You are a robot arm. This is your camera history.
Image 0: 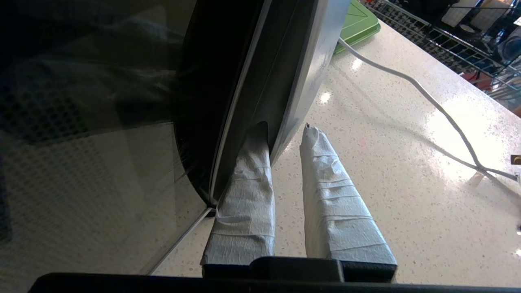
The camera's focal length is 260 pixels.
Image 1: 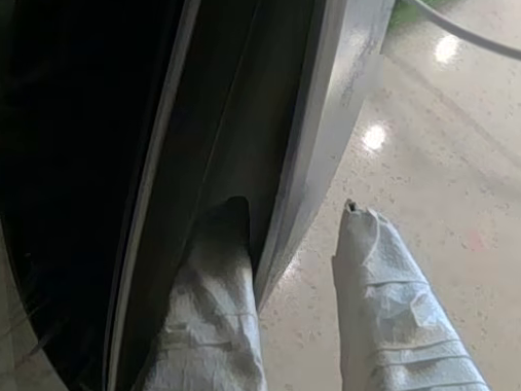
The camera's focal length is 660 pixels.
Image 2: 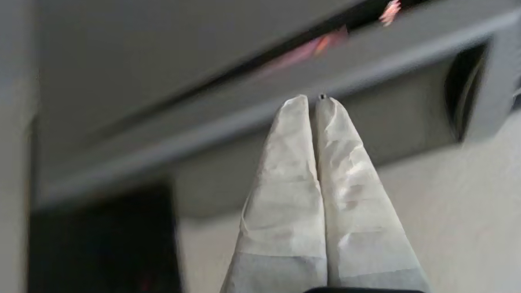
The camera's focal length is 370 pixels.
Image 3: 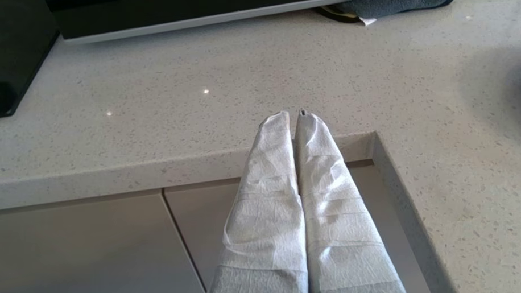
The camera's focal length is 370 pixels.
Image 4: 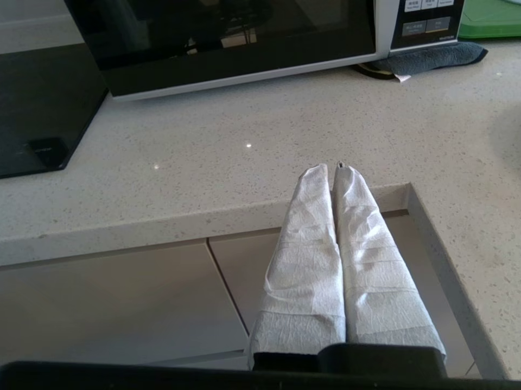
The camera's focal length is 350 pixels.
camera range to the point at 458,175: 12.3 in
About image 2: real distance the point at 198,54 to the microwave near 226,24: 1.2 in
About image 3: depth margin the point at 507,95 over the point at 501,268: 4.3 in
